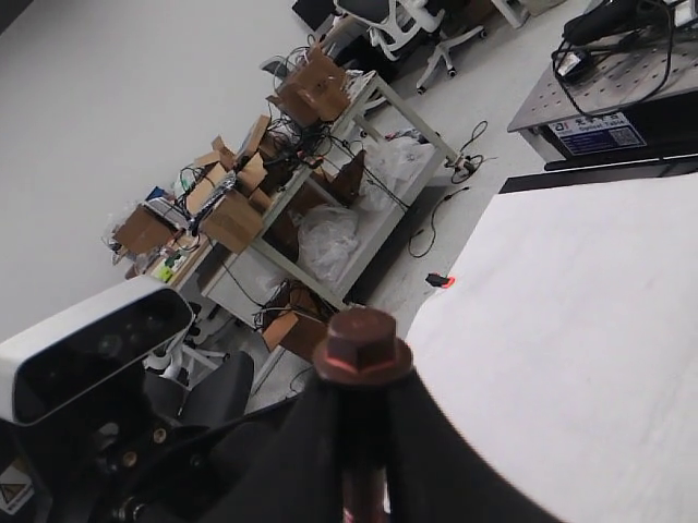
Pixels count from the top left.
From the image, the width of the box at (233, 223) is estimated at 0.19 m.
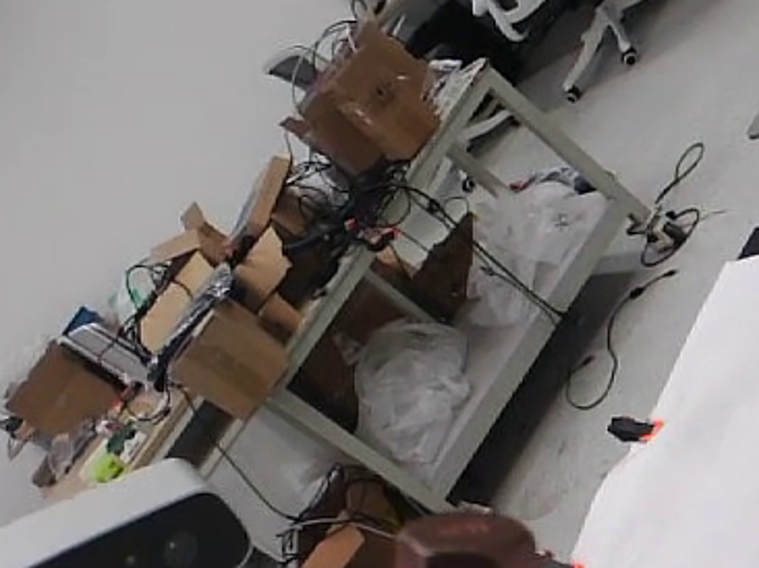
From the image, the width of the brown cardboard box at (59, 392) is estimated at 0.24 m.
